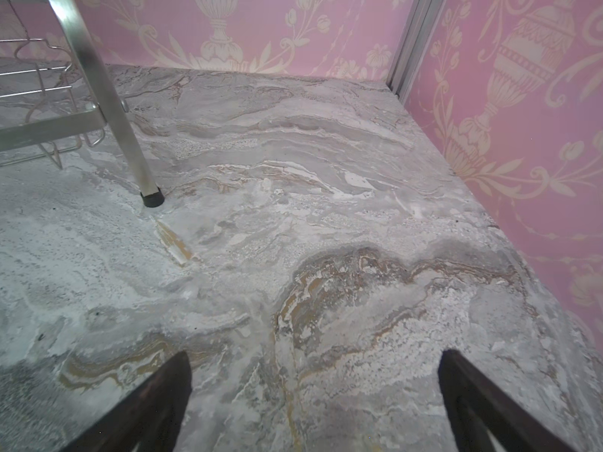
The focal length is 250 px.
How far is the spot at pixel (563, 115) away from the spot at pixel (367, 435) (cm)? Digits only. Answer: 33.8
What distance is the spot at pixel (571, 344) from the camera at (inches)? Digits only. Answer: 7.5
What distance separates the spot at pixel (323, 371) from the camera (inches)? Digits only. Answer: 6.5
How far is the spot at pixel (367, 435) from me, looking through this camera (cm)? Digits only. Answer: 14.7
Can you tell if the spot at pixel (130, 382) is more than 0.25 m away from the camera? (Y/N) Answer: N
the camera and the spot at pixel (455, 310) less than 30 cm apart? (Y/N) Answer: Y
